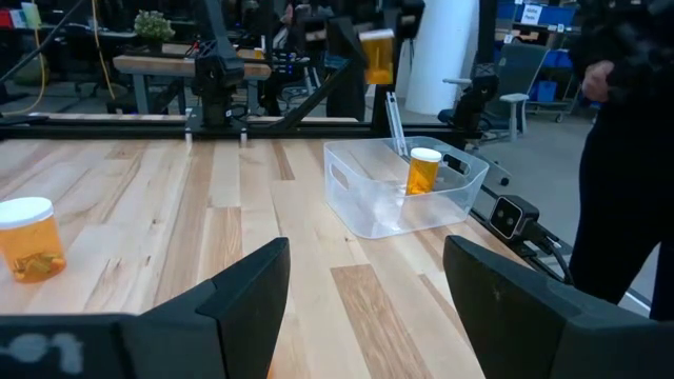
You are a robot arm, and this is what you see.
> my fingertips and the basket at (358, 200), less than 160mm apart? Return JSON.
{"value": false}
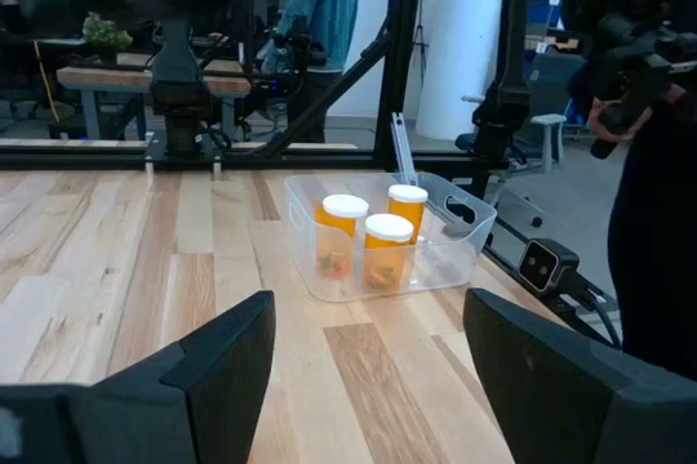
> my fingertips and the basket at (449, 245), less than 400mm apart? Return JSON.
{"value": true}
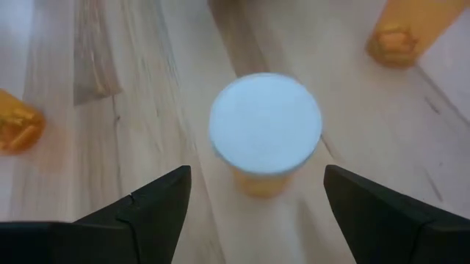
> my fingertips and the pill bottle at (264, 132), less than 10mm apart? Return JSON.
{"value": false}
